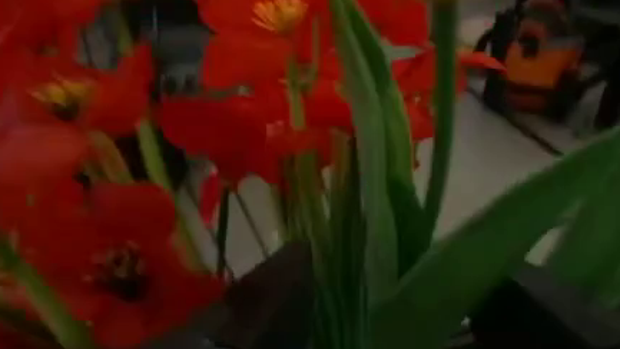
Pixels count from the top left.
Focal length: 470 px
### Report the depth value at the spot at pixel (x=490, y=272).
About 8.6 cm

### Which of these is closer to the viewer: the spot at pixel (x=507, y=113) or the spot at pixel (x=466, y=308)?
The spot at pixel (x=466, y=308)

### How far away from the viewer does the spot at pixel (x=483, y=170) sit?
About 221.3 cm

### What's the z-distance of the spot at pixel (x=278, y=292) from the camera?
About 7.7 cm

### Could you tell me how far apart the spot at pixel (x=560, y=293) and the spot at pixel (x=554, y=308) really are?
About 0.6 cm

